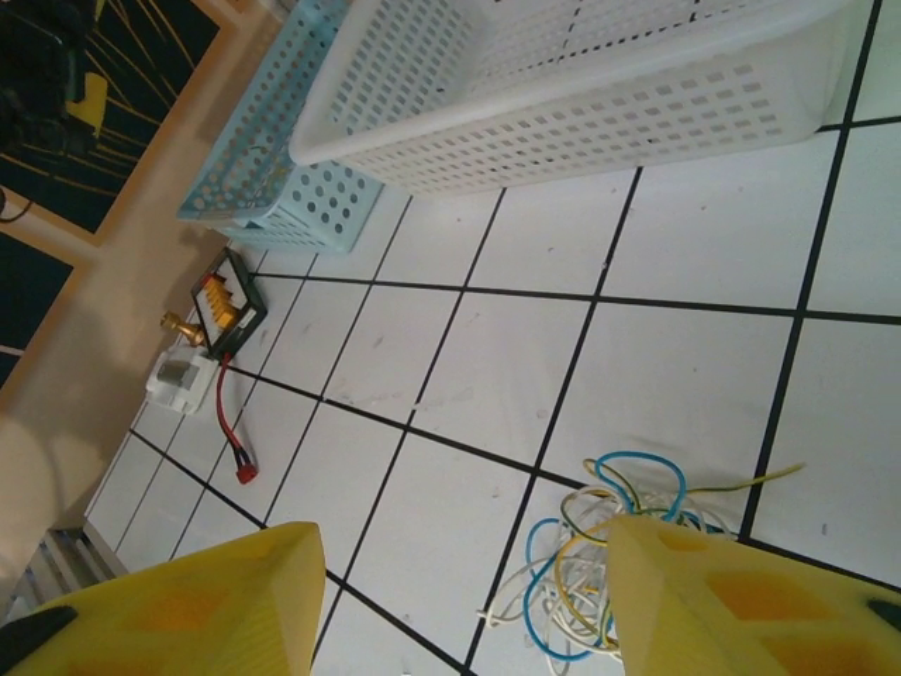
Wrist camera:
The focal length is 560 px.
> If the robot picked up the pale blue perforated basket near column 292, row 203, would it need to carry it left or right to reach the white basket near column 690, row 69? Format: JSON
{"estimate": "right"}
> The white basket near column 690, row 69 stays put; to reach it, must the pale blue perforated basket near column 292, row 203 move farther from the camera or closer to it? Format: JSON
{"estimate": "closer"}
